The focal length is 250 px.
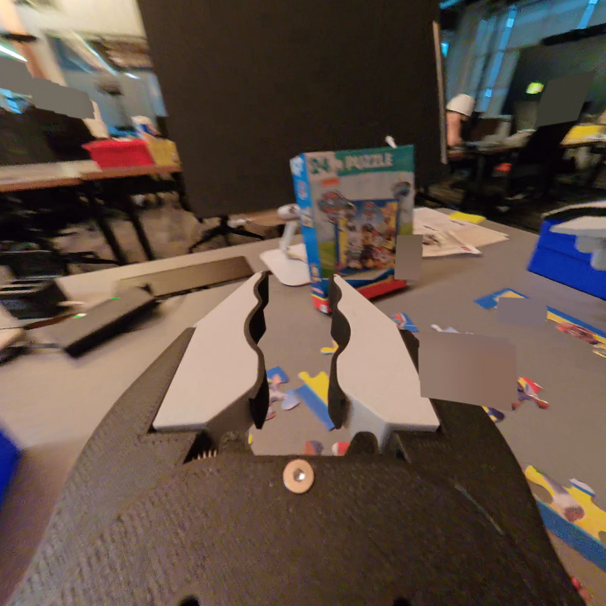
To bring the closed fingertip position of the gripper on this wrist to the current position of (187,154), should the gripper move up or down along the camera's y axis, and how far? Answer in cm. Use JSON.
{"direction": "up", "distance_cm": 17.9}

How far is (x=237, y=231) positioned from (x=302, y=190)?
2067mm

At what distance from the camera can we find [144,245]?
176.8cm

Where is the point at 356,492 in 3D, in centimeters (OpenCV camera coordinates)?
(1.0, 3.6, 4.8)

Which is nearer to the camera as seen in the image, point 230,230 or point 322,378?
point 322,378

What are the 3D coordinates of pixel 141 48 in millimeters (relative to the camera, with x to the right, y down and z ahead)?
(-2807, -4422, 4411)

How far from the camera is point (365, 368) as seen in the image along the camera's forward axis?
79 mm

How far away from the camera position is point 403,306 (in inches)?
16.11

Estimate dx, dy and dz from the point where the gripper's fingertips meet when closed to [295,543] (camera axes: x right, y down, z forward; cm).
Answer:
(-0.1, 5.4, -11.1)

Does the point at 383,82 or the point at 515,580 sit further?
the point at 383,82

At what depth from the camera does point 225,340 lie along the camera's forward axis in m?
0.09

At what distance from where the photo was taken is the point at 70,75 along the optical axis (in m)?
4.11

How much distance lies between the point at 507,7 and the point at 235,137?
8.10 meters

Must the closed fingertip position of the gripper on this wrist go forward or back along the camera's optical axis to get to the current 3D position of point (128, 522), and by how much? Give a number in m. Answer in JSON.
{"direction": "back", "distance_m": 0.109}

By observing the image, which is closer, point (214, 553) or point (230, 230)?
point (214, 553)

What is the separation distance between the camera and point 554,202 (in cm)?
307.4

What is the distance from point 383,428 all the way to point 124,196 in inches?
76.43

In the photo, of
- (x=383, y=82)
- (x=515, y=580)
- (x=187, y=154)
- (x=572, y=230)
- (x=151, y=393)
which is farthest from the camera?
(x=383, y=82)

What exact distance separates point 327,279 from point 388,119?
291 mm

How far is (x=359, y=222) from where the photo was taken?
1.205 ft

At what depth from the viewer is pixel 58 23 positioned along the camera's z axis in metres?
4.05

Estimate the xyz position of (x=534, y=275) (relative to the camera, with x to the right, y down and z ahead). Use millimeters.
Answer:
(434, -51, 476)

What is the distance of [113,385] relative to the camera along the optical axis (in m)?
0.30

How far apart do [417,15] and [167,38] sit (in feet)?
1.26

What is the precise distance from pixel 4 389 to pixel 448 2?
809.9cm

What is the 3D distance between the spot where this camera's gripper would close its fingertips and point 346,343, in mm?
66

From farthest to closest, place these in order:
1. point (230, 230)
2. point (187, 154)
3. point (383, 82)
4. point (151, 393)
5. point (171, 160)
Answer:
point (230, 230), point (171, 160), point (383, 82), point (187, 154), point (151, 393)
